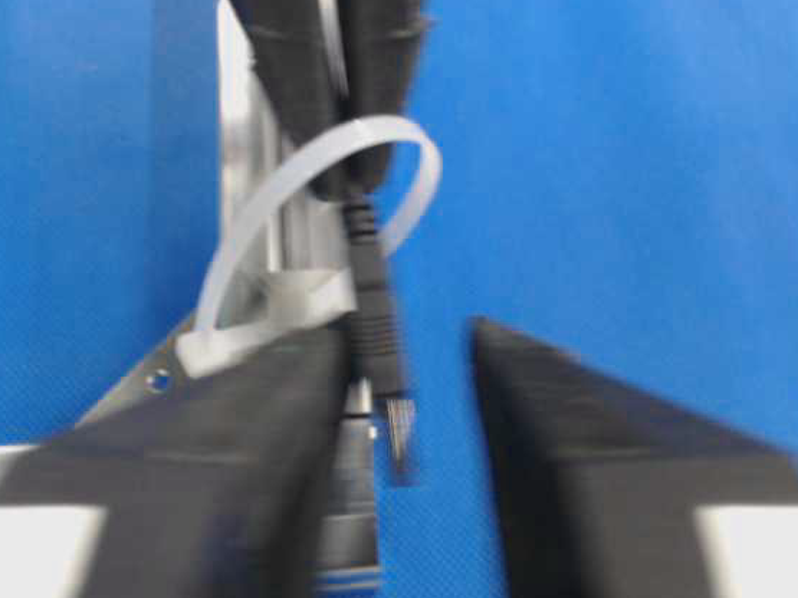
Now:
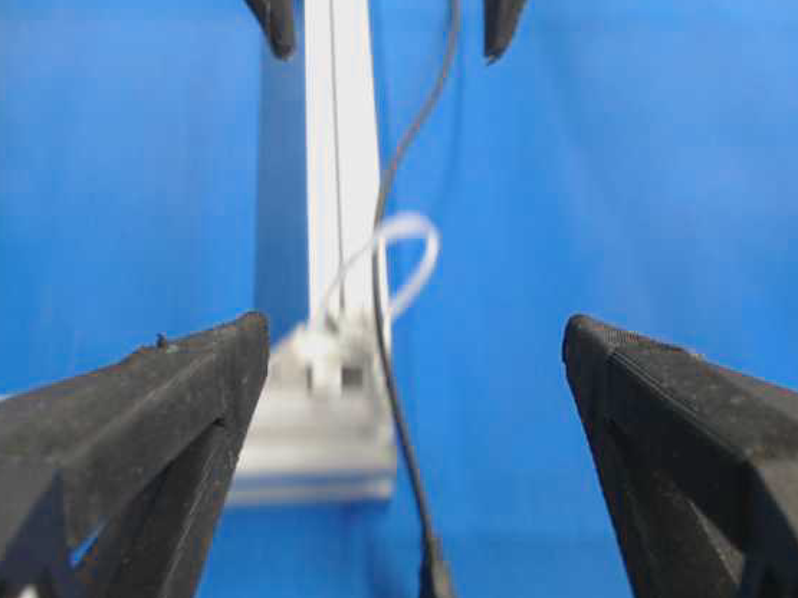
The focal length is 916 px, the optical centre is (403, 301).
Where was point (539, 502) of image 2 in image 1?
hidden
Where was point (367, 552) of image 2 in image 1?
out of view
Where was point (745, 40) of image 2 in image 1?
out of view
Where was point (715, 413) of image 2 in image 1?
on the gripper
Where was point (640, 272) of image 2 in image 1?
[792, 144]
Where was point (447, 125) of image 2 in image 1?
out of view
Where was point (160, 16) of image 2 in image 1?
out of view
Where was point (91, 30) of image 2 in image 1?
out of view
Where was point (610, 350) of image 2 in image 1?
on the gripper
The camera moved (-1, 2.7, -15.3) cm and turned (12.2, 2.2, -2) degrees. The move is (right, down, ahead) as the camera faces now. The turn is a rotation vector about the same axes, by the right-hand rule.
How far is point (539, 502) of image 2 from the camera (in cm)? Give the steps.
In image 1: hidden, so can't triangulate
Depth ≈ 33.0 cm
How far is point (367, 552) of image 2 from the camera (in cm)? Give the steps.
In image 1: out of view, so can't triangulate
Depth ≈ 31.3 cm
